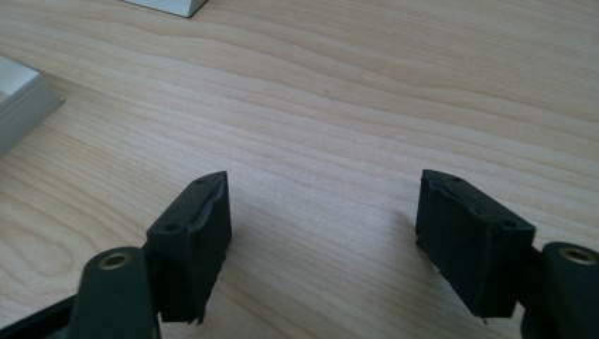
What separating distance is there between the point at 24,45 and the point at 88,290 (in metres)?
0.171

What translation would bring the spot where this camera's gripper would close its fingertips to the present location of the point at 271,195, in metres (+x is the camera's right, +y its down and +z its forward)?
(-0.019, 0.003, 0.002)

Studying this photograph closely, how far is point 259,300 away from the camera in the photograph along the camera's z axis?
3.77 inches

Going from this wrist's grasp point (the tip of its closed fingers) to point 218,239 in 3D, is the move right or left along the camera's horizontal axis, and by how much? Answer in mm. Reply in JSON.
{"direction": "left", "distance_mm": 29}

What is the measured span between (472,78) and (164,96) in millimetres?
144

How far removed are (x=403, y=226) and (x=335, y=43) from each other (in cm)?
10.1

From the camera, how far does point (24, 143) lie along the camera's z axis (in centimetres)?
12.6

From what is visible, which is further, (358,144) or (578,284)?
(358,144)

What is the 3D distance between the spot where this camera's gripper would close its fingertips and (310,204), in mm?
8

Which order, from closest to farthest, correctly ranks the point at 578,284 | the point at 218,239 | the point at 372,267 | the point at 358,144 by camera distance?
the point at 578,284 < the point at 218,239 < the point at 372,267 < the point at 358,144

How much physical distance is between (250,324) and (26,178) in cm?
10.4

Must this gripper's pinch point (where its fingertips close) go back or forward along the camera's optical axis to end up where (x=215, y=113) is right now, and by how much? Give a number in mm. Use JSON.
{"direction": "forward", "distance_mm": 22}

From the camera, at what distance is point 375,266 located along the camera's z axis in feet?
0.332

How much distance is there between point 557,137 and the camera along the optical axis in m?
0.128

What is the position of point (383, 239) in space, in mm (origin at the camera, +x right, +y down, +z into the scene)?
(29, 24, 106)

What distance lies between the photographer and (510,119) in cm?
13.3

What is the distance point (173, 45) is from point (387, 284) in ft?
0.490

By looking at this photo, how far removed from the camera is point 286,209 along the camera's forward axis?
0.111 metres

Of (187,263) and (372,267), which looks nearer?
(187,263)

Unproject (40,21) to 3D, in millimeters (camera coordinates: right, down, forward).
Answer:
(-141, -81, 167)

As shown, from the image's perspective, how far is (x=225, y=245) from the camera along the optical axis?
8.9cm

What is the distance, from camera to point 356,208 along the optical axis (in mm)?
112

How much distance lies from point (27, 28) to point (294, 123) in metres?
0.158

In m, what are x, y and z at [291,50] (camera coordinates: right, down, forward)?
(-0.004, -0.061, 0.156)

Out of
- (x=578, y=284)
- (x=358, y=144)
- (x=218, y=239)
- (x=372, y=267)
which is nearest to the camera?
(x=578, y=284)

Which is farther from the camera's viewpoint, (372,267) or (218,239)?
(372,267)

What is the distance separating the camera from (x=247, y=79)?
0.145 metres
